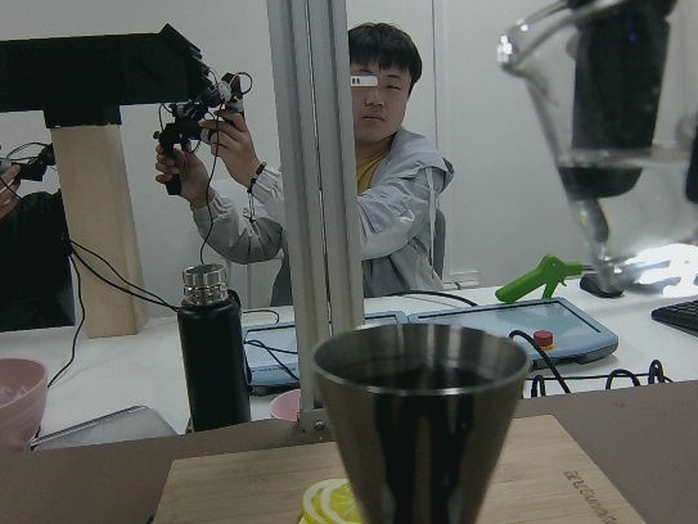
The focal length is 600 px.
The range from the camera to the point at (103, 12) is 2.23 m.
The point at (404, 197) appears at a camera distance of 1.25 m.
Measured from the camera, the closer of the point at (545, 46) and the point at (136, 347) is the point at (545, 46).
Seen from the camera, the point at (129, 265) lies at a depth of 1.16 m.
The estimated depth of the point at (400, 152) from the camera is 1.33 m.
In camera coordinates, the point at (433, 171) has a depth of 1.32 m.
